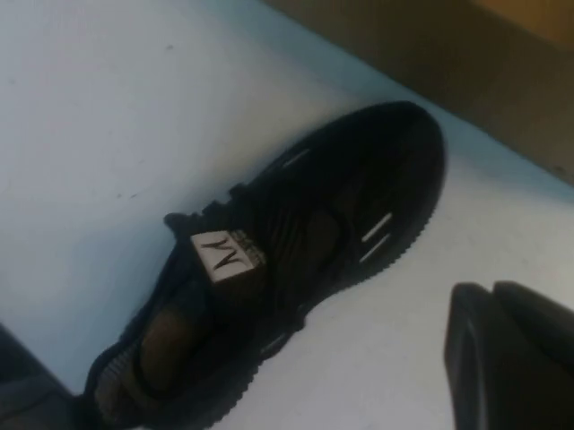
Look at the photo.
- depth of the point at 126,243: 0.373 meters
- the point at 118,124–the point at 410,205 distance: 0.216 meters
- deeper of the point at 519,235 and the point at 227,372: the point at 519,235
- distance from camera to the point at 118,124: 0.394 meters
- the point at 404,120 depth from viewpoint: 0.333 meters
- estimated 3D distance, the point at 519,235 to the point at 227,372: 0.201 meters
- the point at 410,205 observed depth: 0.323 meters
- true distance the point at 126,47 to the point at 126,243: 0.152 meters
